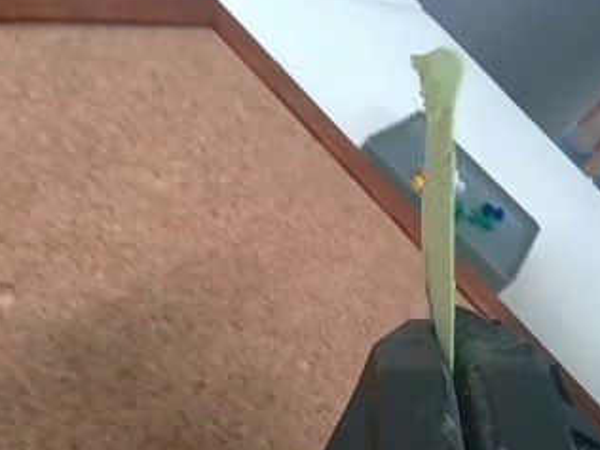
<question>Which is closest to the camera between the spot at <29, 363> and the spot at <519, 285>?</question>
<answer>The spot at <29, 363>.</answer>
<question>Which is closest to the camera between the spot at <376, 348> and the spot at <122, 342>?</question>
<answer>The spot at <376, 348>.</answer>
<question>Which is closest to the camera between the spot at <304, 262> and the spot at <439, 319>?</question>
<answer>The spot at <439, 319>.</answer>
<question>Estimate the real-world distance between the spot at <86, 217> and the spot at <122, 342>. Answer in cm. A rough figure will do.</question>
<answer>Around 4cm.</answer>
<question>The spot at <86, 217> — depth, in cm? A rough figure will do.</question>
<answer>Around 18cm.</answer>
